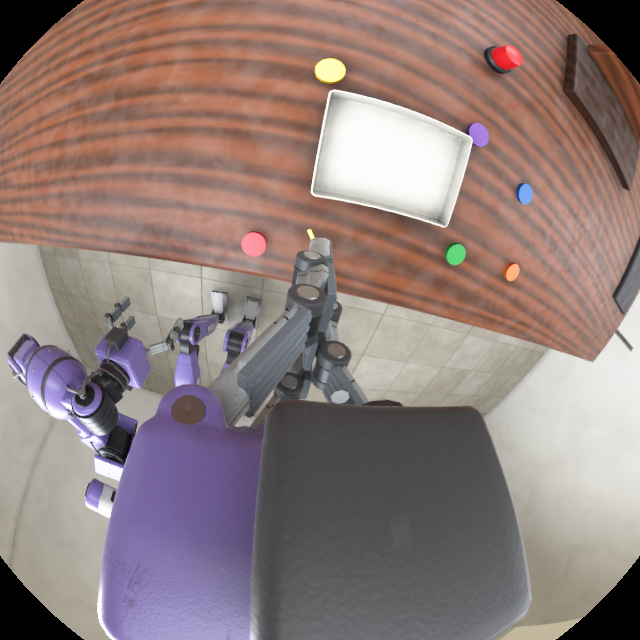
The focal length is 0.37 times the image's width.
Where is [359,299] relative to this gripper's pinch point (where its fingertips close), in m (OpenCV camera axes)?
(0.226, -0.102, 1.176)

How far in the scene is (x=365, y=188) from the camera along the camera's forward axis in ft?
1.058

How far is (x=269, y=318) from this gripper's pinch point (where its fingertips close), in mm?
1281

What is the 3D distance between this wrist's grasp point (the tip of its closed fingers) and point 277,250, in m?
0.264

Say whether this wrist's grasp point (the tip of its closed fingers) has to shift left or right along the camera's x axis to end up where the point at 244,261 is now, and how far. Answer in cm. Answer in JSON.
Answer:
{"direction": "left", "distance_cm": 12.8}

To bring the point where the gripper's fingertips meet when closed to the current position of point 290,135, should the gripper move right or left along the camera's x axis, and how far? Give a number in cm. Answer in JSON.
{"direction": "left", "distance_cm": 3.8}

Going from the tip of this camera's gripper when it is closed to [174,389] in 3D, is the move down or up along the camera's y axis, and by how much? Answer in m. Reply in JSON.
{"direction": "down", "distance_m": 0.028}

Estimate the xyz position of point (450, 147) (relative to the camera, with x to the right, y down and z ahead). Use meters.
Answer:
(0.206, -0.272, 0.270)

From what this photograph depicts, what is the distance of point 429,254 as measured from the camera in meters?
0.392

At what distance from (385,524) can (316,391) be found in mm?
1918

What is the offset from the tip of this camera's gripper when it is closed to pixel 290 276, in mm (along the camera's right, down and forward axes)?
(-48, -65, 265)

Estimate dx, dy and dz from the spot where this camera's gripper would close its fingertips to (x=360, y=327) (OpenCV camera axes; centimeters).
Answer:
(25.3, 5.9, 130.1)

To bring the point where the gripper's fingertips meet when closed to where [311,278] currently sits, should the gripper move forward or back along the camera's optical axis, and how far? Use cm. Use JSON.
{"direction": "back", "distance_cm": 5.3}

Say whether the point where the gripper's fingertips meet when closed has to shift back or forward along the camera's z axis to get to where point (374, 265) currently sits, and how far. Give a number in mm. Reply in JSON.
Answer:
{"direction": "forward", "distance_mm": 253}

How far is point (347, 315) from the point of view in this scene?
139.7cm

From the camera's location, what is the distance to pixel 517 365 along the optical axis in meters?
1.810

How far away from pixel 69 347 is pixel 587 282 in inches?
143.11

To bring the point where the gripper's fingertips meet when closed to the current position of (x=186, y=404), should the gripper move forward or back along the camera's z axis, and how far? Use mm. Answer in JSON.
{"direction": "back", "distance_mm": 111}

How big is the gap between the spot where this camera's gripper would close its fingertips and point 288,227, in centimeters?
25.4

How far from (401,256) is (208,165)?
358 mm
